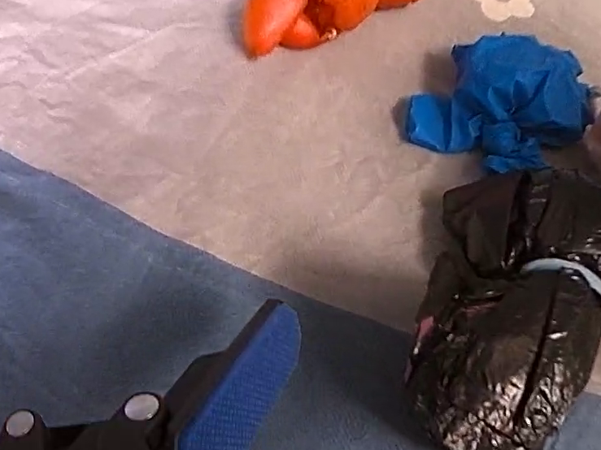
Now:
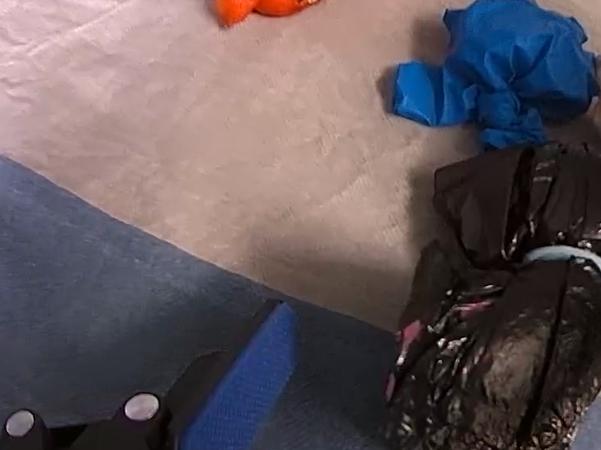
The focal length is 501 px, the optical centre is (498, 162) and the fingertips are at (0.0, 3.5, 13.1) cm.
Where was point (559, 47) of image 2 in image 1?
[555, 81]
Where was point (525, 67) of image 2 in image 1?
[525, 100]
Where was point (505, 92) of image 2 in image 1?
[506, 122]
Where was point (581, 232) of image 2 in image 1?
[571, 247]
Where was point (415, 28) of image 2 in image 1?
[426, 62]
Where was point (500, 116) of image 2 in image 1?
[502, 144]
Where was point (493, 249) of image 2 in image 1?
[494, 261]
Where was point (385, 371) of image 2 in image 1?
[402, 359]
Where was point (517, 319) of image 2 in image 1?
[514, 319]
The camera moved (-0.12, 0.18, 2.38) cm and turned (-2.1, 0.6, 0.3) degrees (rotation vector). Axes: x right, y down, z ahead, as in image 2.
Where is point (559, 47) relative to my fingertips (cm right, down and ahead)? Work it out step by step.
Match in image 1: (555, 81)
Lens distortion: too large to triangulate
Depth by eye ≈ 20.0 cm
Right of the camera = (x − centre x) × depth ÷ focal length = (559 − 498) × 20.0 ÷ 501 = 2.4 cm
Down from the camera = (y − centre y) × depth ÷ focal length = (47 − 162) × 20.0 ÷ 501 = -4.6 cm
Offset = (right, down, depth) − fingertips = (2.4, -4.6, 20.0) − (0.0, 3.5, 13.1) = (2.4, -8.1, 6.9) cm
Is that point where the fingertips would close? no
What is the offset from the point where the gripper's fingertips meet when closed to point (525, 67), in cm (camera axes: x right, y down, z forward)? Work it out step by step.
Match in image 1: (525, 100)
Lens distortion: small
Without the rotation = (525, 100) rotated by (2.1, -0.6, -0.3) degrees = (519, 81)
Disparity in y = 81 − 67 = 14 px
Pixels from centre = 81 − 162 = -81 px
Depth = (focal length × move down − pixels from centre × move ahead) ÷ disparity = (501 × 0.18 − (-81) × 2.38) ÷ 14 = (90.18 − (-192.78)) ÷ 14 = 282.96 ÷ 14 = 20.2 cm
Right of the camera = (x − centre x) × depth ÷ focal length = (525 − 498) × 20.2 ÷ 501 = 1.1 cm
Down from the camera = (y − centre y) × depth ÷ focal length = (67 − 162) × 20.2 ÷ 501 = -3.8 cm
Offset = (right, down, depth) − fingertips = (1.1, -3.8, 20.2) − (0.0, 3.5, 13.1) = (1.1, -7.3, 7.1) cm
Is that point where the fingertips would close? no
